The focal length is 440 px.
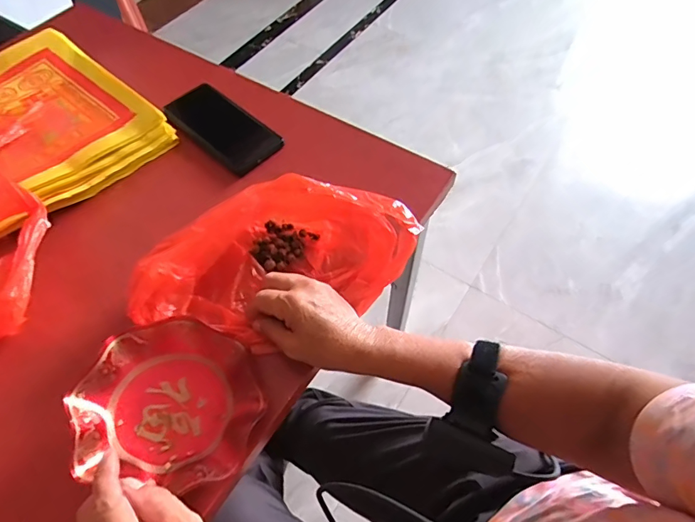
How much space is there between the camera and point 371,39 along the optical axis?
1.551 meters

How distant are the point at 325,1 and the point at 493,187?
1.032 meters

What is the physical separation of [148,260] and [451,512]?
0.354 m

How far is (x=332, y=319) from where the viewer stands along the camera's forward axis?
368mm

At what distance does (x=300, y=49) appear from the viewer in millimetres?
1517

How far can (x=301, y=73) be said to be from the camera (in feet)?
4.792

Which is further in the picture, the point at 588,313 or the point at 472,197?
the point at 472,197

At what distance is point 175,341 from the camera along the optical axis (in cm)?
38.5

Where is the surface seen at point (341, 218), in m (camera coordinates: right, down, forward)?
(-0.006, -0.043, 0.445)

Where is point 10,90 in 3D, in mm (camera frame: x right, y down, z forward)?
(-428, -217, 556)

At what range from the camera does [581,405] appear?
1.028ft

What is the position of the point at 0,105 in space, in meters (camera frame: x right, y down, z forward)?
(-0.430, -0.193, 0.542)

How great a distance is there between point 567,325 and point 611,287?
0.144 metres

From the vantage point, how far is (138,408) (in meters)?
0.361

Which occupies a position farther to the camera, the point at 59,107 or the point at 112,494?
the point at 59,107

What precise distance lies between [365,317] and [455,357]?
0.681 metres

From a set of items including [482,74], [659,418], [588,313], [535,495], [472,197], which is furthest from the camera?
[482,74]

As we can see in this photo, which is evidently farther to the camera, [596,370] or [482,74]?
[482,74]

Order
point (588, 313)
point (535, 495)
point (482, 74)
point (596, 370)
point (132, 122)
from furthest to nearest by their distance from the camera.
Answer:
point (482, 74)
point (588, 313)
point (132, 122)
point (535, 495)
point (596, 370)

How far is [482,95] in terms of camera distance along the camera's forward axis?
135.2 centimetres

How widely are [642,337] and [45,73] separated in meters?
1.195

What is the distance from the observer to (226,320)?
41.7 centimetres

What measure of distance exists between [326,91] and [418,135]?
1.128 feet
